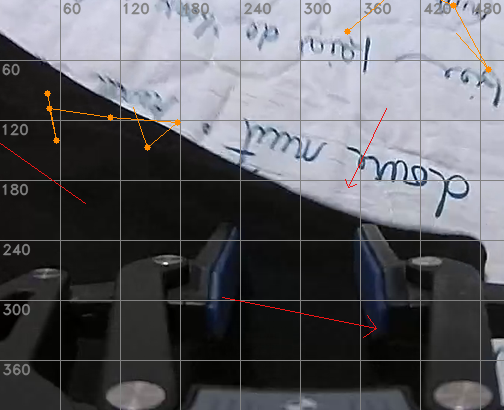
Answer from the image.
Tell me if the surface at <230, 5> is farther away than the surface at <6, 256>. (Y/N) Y
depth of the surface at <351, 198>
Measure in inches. 7.7 in
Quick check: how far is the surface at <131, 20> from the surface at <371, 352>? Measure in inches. 7.8 in
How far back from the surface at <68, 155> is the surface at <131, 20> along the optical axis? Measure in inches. 3.0 in
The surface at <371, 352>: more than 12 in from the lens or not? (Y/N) N
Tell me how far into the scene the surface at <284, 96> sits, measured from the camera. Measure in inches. 9.0 in
